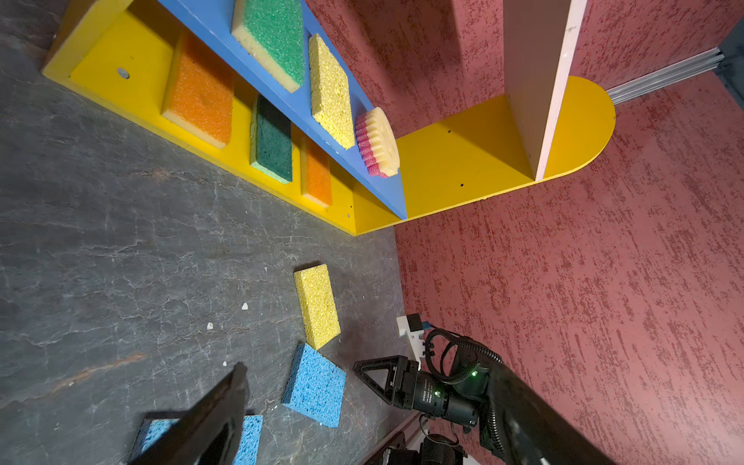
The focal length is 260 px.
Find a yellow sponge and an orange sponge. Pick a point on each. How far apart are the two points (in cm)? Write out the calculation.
Yellow sponge: at (311, 279), depth ≈ 44.1 cm
Orange sponge: at (197, 105), depth ≈ 30.3 cm
Difference across the image ≈ 23.6 cm
Depth difference = 44.1 - 30.3 = 13.8 cm
Total distance = sqrt(difference across the image^2 + depth difference^2) = sqrt(23.6^2 + 13.8^2) = 27.3 cm
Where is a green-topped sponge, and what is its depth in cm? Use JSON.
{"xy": [267, 21], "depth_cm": 23.6}
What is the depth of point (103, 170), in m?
0.237
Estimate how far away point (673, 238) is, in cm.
64.5
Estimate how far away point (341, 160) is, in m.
0.361
